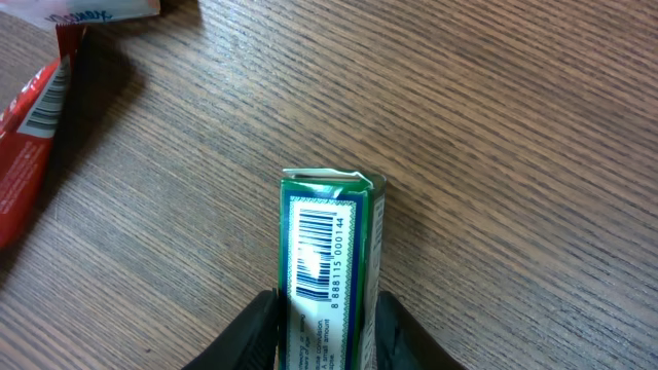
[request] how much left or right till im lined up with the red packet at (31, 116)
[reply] 10.4 centimetres left.
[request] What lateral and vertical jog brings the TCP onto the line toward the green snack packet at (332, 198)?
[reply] 0.2 centimetres right / 3.4 centimetres up.
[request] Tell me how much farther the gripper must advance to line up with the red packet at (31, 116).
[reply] 4.4 centimetres.
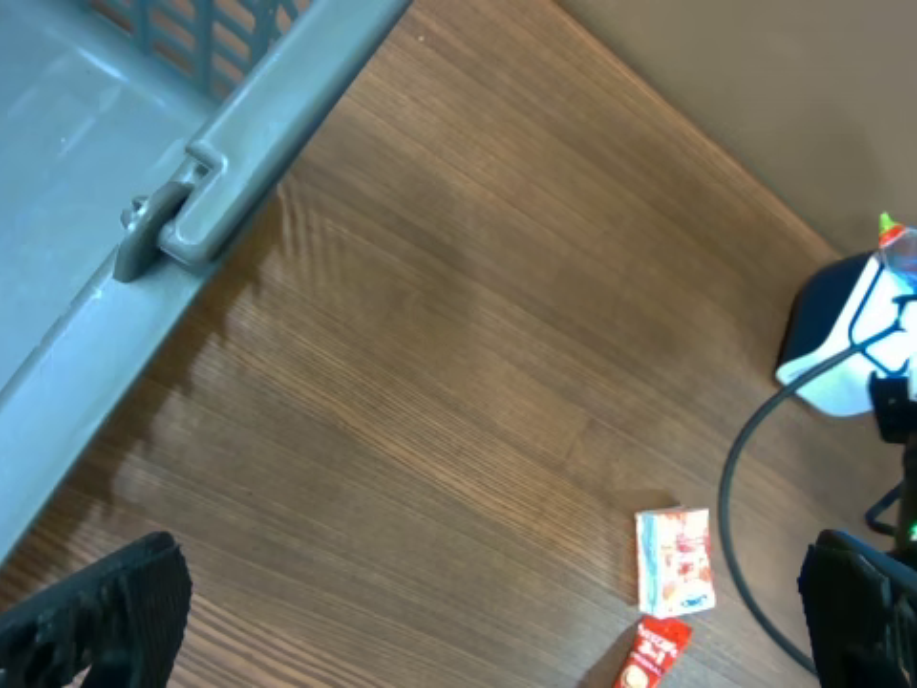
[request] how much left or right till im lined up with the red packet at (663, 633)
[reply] 11.8 centimetres right.
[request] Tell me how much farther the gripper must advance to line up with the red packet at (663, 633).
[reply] 23.7 centimetres.
